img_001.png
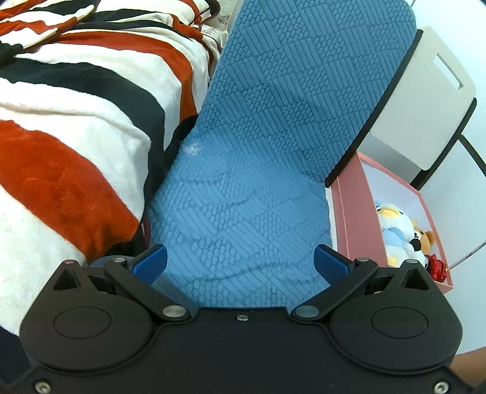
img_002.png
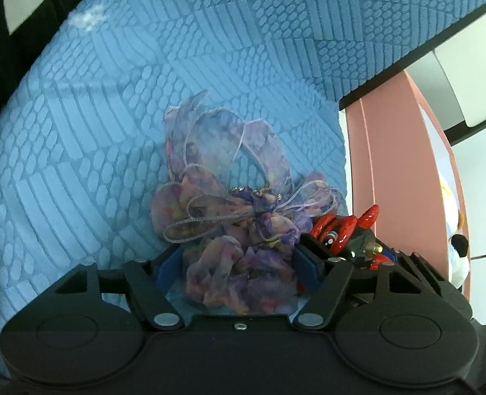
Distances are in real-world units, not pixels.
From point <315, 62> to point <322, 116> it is 7 centimeters.
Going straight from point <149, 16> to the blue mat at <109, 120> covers 13 centimeters.
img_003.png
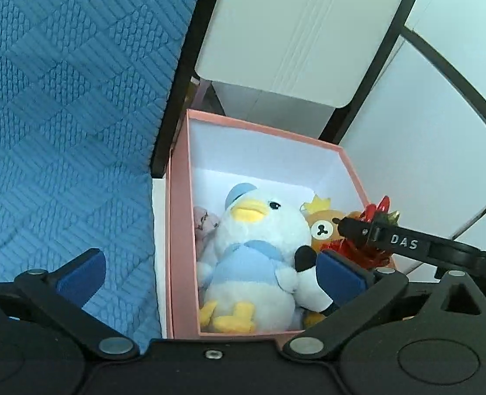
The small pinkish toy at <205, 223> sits 44 centimeters from the camera.
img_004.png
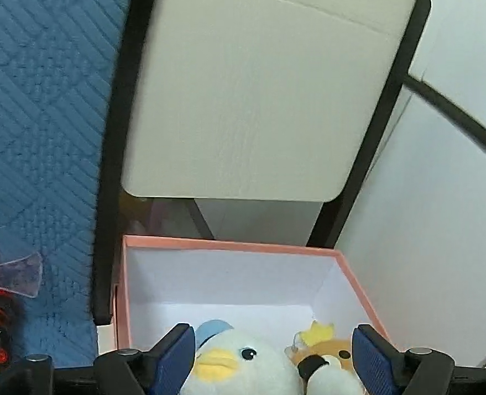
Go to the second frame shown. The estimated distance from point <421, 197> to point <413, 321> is 22 centimeters.
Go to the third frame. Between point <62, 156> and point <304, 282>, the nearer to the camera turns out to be point <304, 282>.
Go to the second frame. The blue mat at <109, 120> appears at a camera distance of 15 centimeters.
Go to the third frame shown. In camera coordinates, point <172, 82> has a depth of 41 centimeters.
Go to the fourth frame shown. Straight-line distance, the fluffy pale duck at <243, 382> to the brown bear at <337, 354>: 14 centimeters.
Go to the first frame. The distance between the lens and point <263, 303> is 31 centimeters.
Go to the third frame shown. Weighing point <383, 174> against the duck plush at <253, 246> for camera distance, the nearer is the duck plush at <253, 246>.
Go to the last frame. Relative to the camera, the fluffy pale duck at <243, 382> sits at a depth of 35 centimeters.
